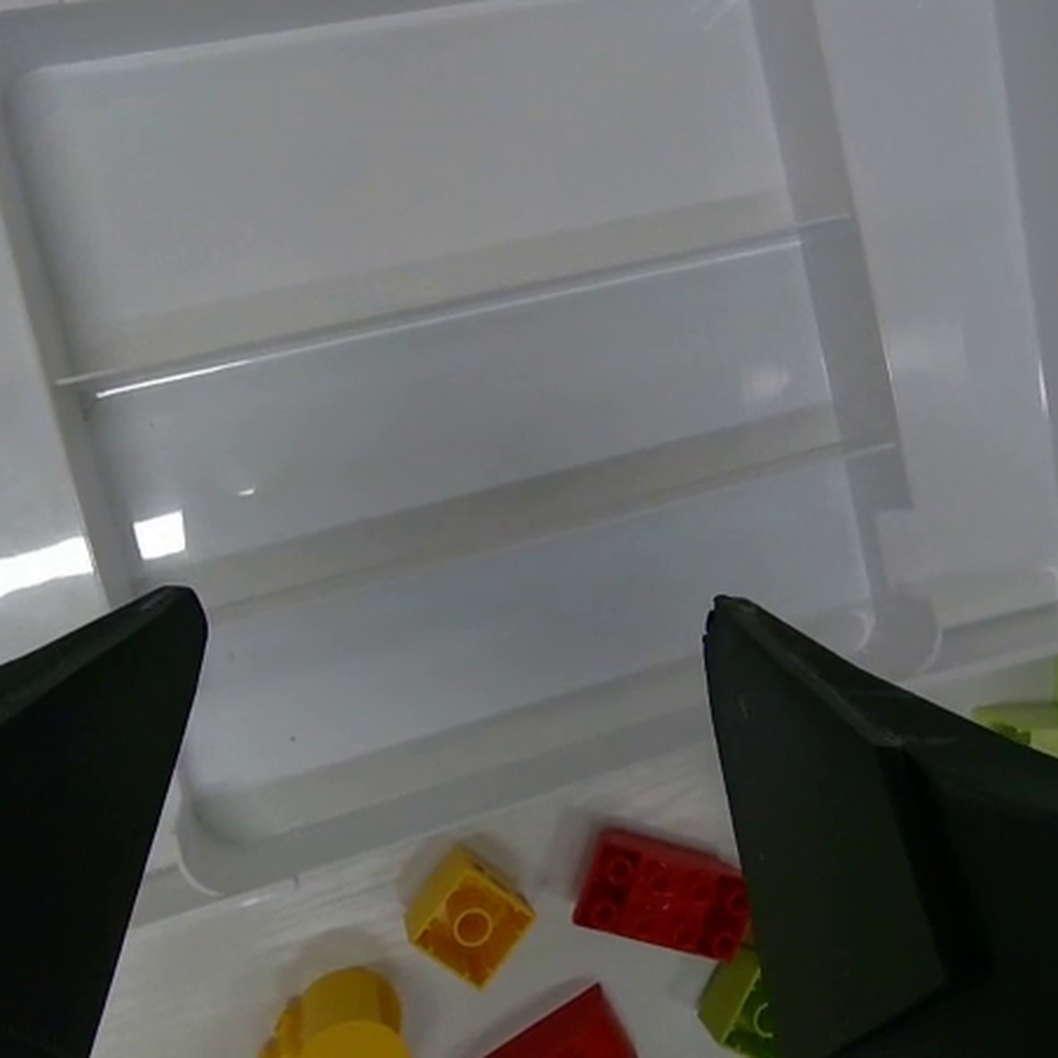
1. With the gripper opened to 22 mm, will the yellow-orange square brick located at (466, 921) fit between the fingers? Answer in JSON.
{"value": false}
2. What depth would a depth sensor at the camera report for the white divided plastic tray located at (441, 312) in mm? No need to be exact. Answer in JSON.
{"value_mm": 315}
3. Find the depth of the yellow-orange square brick located at (466, 921). In mm, please. No need to be exact. Answer in JSON.
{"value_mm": 314}
